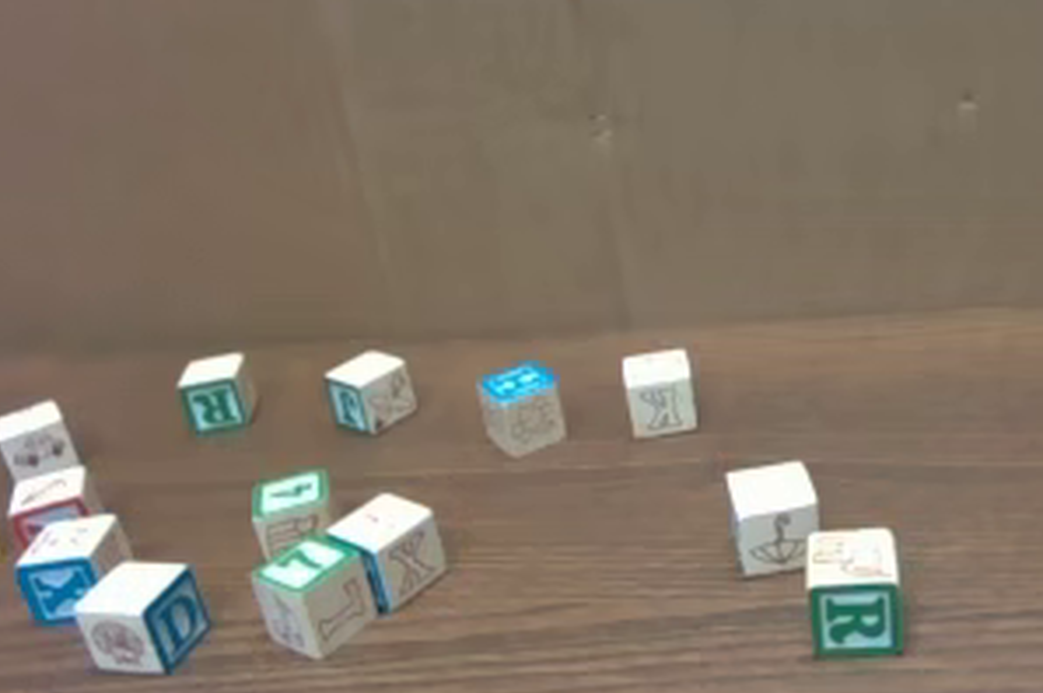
To stop the blue-marked cube @ (x=82, y=547) from being pushed sideways into the teal-lettered cube @ (x=852, y=558), which side of the blue-marked cube @ (x=82, y=547) should a stopper go on, left or right, as the camera sees it?
Right.
Shove the small white-sided wooden cube @ (x=775, y=495) toward the blue-marked cube @ (x=82, y=547): does it go left or right in this picture?
Left.
